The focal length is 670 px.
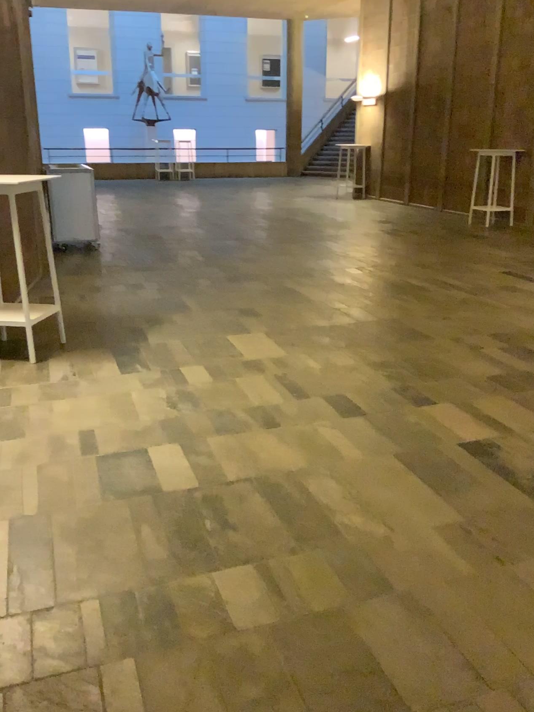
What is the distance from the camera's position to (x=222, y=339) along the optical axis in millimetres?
4851

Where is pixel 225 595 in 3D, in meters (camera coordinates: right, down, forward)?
(-0.14, 0.80, 2.26)

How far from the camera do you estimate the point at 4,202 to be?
4589mm

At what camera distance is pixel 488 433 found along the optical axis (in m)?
3.45

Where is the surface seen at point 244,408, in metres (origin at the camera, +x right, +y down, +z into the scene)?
(-0.12, 0.29, 3.74)

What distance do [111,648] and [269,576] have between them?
587mm

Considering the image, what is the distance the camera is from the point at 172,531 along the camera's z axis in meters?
2.61

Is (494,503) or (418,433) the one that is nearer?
(494,503)

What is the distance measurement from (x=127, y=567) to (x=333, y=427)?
1444mm

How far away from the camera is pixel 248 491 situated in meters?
2.91

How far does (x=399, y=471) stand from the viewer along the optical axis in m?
3.07

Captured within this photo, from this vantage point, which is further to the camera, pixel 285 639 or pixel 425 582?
pixel 425 582

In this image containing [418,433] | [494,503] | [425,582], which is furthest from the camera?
[418,433]

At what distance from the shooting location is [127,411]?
12.1ft

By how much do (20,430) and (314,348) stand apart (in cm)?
206

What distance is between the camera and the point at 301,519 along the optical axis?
2698 millimetres

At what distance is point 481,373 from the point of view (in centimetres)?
427

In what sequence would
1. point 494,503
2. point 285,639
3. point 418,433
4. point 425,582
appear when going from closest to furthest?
point 285,639, point 425,582, point 494,503, point 418,433

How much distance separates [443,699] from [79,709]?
0.99 m

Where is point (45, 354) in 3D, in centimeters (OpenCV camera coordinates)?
(-150, -1, 456)

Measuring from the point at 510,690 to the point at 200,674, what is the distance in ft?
2.87

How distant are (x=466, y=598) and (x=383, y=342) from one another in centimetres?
272
